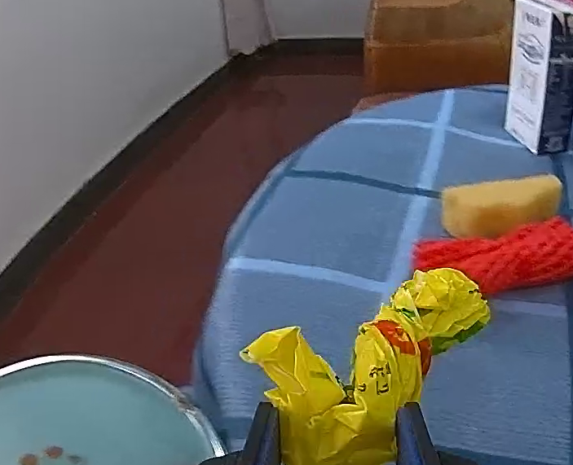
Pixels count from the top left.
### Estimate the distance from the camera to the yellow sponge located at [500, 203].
roughly 28.9cm

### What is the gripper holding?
A crumpled yellow wrapper

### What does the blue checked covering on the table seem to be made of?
Fabric

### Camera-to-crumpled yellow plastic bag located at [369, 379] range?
roughly 13.0cm

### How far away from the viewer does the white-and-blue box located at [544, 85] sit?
roughly 35.9cm

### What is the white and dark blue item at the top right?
A box

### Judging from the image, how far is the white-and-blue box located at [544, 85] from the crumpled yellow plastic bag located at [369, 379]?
roughly 33.6cm

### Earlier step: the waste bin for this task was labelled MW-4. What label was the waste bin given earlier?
MW-4

